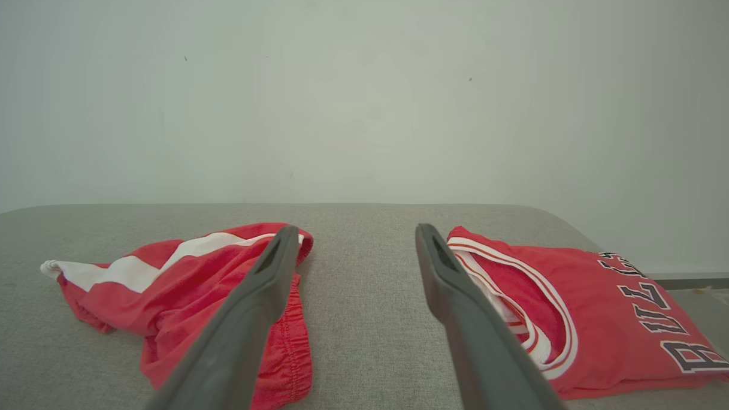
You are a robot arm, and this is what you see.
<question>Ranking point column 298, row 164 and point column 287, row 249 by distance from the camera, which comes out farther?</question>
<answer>point column 298, row 164</answer>
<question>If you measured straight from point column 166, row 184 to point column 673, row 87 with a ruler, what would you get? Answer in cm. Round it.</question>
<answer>114cm</answer>
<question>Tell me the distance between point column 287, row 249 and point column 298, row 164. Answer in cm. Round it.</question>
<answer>59cm</answer>
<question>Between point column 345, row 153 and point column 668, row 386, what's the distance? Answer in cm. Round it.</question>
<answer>59cm</answer>
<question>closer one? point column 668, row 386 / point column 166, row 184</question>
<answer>point column 668, row 386</answer>
